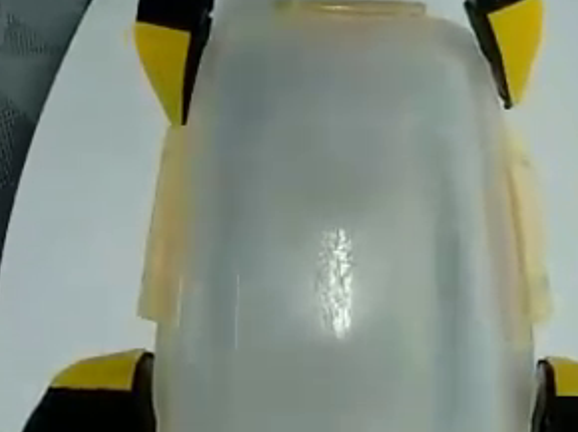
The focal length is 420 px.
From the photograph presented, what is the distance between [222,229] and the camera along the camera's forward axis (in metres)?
0.172

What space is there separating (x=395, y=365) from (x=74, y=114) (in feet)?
0.724

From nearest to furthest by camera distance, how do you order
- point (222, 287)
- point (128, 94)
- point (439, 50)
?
point (222, 287) → point (439, 50) → point (128, 94)

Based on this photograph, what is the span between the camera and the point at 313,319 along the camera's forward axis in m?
0.156

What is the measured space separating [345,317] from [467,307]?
0.047 metres

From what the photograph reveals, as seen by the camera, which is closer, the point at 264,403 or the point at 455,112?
the point at 264,403

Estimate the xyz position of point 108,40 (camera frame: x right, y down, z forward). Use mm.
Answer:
(-125, -112, 247)

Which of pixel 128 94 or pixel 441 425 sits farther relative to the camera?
pixel 128 94

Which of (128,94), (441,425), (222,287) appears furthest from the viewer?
(128,94)

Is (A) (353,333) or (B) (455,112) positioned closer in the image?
(A) (353,333)

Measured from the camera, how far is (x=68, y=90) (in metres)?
0.235

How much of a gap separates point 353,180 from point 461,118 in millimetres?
59

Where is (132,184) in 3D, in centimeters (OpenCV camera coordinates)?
(-8.3, -1.5, 21.1)

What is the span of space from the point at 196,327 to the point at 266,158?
7.8 centimetres

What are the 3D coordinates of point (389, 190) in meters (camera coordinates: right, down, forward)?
(0.042, -0.010, 0.173)

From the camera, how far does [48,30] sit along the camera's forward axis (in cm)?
24.7

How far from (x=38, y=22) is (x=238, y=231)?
22.4cm

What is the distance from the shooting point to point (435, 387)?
139 mm

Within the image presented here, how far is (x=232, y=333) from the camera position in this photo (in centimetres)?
15.5

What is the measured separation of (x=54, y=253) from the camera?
0.658 ft

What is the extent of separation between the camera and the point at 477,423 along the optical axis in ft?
0.426

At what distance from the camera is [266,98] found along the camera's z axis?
0.191 metres

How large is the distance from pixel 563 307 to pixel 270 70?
0.188 m
